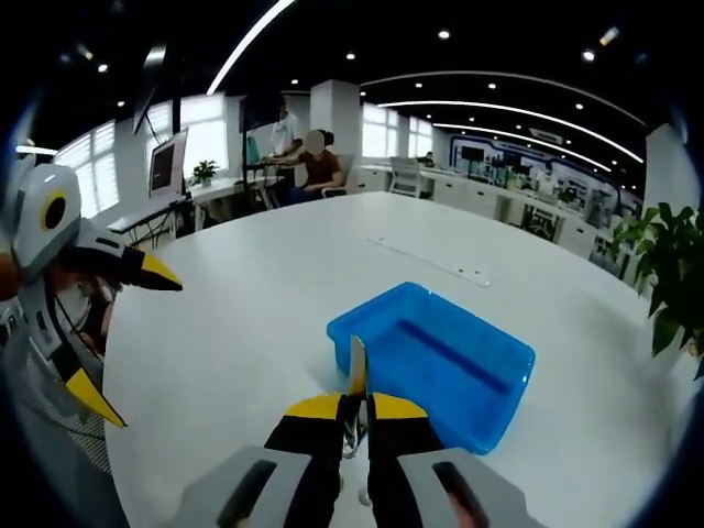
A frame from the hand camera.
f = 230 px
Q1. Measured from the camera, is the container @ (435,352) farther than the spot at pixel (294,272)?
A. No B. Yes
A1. A

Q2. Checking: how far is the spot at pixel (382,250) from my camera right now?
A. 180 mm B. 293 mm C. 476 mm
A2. C

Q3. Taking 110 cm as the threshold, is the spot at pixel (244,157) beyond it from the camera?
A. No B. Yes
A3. B

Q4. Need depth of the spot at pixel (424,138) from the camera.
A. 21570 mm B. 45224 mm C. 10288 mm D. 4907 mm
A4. D

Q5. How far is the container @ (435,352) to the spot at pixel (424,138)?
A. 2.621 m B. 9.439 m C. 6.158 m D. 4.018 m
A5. C

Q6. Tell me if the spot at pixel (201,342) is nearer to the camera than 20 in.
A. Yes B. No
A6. A

